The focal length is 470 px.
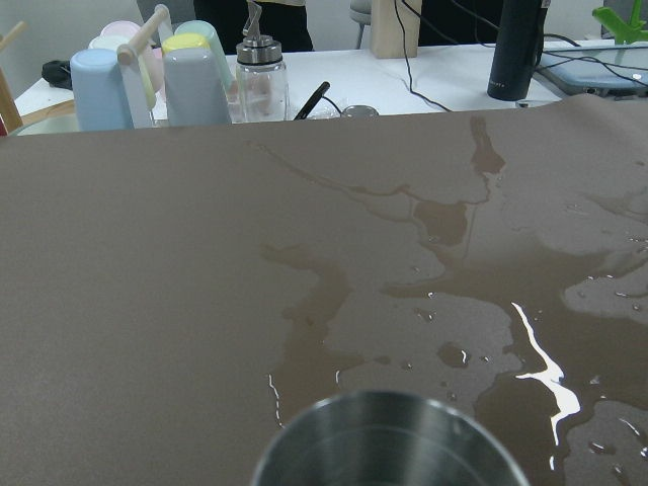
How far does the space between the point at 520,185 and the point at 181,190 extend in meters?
0.28

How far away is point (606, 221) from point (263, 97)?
37.4 cm

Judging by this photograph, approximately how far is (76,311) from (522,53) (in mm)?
789

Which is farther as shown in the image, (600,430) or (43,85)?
(43,85)

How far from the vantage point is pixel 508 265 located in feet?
1.01

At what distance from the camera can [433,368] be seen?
24.2cm

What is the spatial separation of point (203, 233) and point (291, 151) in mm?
146

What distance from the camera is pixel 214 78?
52.7 centimetres

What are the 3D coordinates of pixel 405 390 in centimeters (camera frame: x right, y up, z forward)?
(4.0, -7.1, 23.1)

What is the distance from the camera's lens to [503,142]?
46.0cm

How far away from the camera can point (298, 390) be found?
9.13 inches

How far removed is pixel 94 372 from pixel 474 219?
0.27 meters

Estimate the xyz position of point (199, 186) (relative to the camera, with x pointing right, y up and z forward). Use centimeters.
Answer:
(-10.4, 4.9, 39.5)

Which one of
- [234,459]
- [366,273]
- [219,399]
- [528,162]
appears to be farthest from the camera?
[528,162]

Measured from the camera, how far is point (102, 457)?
0.20m

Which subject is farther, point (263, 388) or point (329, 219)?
point (329, 219)

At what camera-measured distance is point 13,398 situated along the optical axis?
0.23 meters

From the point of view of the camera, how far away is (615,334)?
25.9 cm

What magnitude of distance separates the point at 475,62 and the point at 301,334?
0.96m

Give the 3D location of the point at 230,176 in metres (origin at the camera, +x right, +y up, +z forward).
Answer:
(-0.082, 0.060, 0.409)

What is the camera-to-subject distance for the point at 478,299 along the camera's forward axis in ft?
0.92

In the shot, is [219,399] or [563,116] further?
[563,116]

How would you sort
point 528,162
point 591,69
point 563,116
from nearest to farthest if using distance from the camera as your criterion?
point 528,162, point 563,116, point 591,69
